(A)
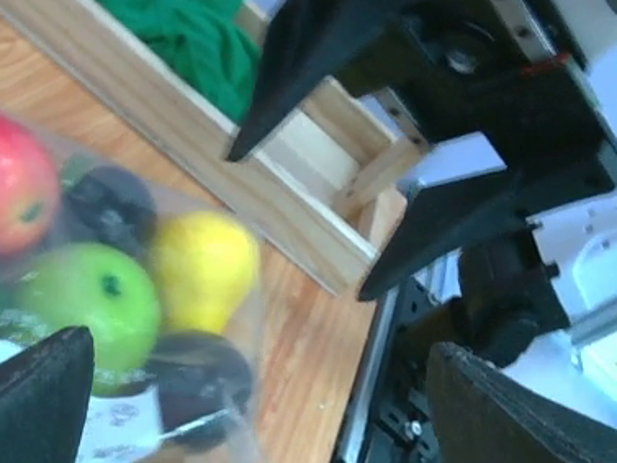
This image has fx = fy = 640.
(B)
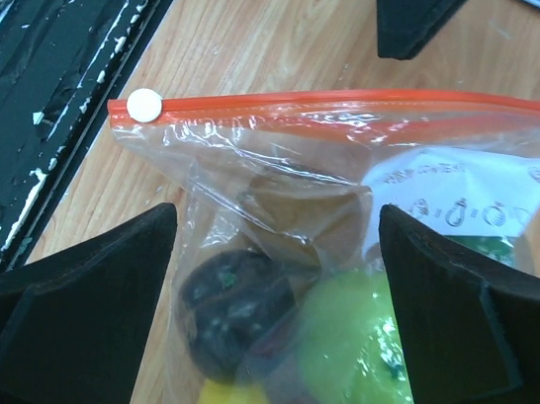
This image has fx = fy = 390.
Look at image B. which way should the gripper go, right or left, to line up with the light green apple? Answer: right
